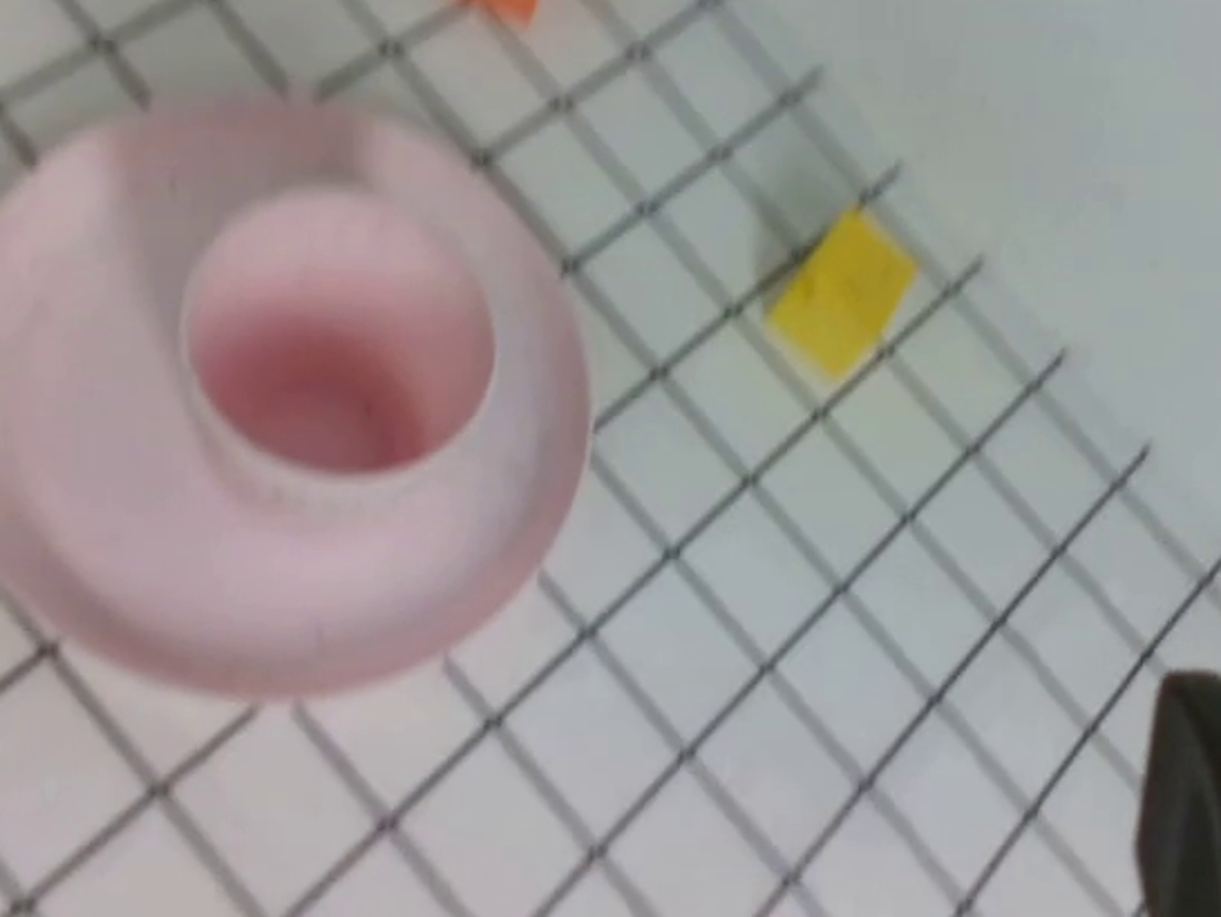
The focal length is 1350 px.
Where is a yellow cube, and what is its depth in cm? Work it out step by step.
Pixel: (841, 296)
Opposite edges: (803, 349), (891, 239)
Size in the image = √((891 - 803)² + (349 - 239)²) = 141 px
Actual size ≈ 5.1 cm
Depth = focal length · actual size / size in the image = 1350 · 5.1 / 141 = 48.8 cm
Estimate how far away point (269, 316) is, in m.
0.429
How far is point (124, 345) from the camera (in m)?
0.431
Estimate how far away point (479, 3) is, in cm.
50.8
